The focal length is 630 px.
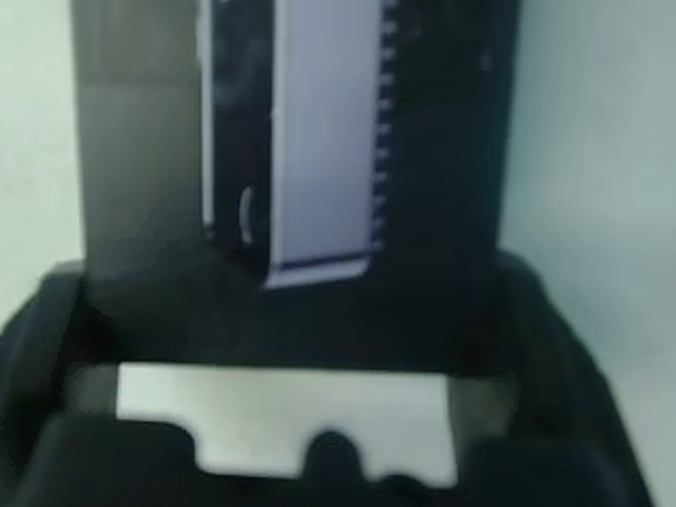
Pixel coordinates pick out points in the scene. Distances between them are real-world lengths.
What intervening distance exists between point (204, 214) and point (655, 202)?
8.7 cm

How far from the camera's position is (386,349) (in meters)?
0.093

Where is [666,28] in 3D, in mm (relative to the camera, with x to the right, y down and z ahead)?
(58, -40, 123)

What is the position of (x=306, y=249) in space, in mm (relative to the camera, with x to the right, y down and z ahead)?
(-4, -1, 91)

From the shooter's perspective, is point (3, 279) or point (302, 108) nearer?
point (302, 108)

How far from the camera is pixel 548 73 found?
0.407 ft

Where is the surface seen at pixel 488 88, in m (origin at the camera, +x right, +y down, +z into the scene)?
(0.020, -0.022, 0.088)

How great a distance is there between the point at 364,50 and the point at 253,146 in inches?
0.76

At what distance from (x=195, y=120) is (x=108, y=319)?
0.032m

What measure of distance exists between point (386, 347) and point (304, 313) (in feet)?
0.043

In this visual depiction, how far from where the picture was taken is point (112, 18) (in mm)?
84

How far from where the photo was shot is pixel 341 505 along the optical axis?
0.165ft

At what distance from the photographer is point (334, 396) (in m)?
0.132

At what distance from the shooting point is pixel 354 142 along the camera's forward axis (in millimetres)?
88

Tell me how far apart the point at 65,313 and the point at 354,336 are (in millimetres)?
41

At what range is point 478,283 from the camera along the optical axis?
93mm

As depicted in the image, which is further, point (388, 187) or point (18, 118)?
point (18, 118)

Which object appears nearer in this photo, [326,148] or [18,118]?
[326,148]

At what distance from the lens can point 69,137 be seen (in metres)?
0.126

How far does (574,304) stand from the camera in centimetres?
12.9

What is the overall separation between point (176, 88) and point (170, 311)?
3.1cm
